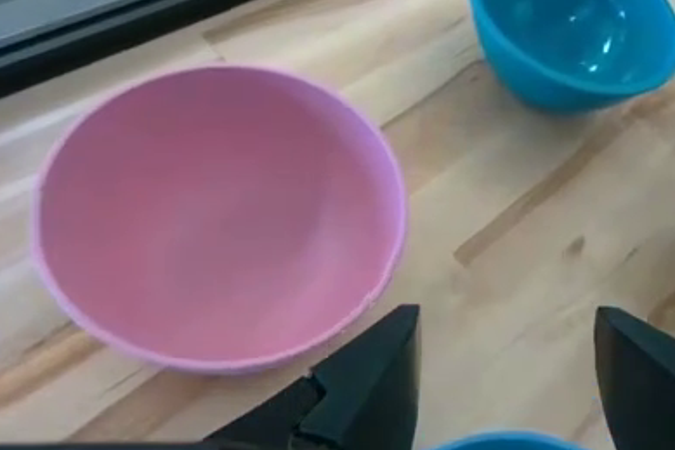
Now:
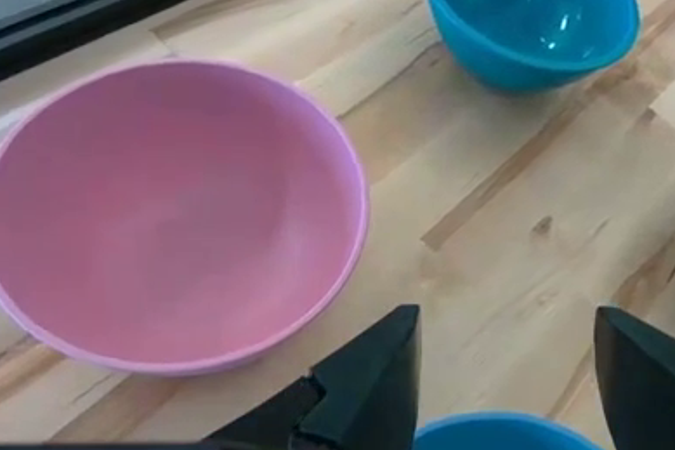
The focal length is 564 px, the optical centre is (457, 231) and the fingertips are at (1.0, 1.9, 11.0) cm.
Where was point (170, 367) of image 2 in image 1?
[206, 365]
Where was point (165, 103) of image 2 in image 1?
[214, 106]
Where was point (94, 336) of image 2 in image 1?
[136, 328]
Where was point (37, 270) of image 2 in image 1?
[84, 261]
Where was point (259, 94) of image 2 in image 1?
[305, 101]
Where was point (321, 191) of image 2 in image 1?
[360, 197]
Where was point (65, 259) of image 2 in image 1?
[110, 253]
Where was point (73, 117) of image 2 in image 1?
[129, 115]
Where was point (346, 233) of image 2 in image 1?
[383, 242]
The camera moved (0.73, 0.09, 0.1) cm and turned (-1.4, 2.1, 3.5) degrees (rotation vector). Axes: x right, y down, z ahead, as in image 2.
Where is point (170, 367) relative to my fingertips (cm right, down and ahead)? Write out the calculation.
Match in image 1: (206, 365)
Lens distortion: small
Corrected for the turn = (206, 365) rotated by (1.4, -2.1, -3.5) degrees = (191, 368)
Parallax in x = 191 - 170 = 21 px
Pixels from centre = 191 - 457 = -266 px
Depth = (focal length * move right - pixels from centre * move ahead) / parallax = (564 * 0.73 - (-266) * 0.1) / 21 = (411.72 - (-26.6)) / 21 = 438.32 / 21 = 20.9 cm
Right of the camera = (x - centre x) * depth / focal length = (170 - 457) * 20.9 / 564 = -10.6 cm
Down from the camera = (y - centre y) * depth / focal length = (367 - 231) * 20.9 / 564 = 5.0 cm
Offset = (right, down, depth) - fingertips = (-10.6, 5.0, 20.9) - (1.0, 1.9, 11.0) = (-11.6, 3.1, 9.9) cm
Would the fingertips close on that exact spot? no
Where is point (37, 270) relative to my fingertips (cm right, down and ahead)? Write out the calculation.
Match in image 1: (84, 261)
Lens distortion: small, but there's too little parallax to triangulate reliably
Estimated depth ~ 22.9 cm
Right of the camera ~ -17.3 cm
Down from the camera ~ 1.6 cm
Offset = (right, down, depth) - fingertips = (-17.3, 1.6, 22.9) - (1.0, 1.9, 11.0) = (-18.3, -0.3, 11.9) cm
Would the fingertips close on that exact spot? no
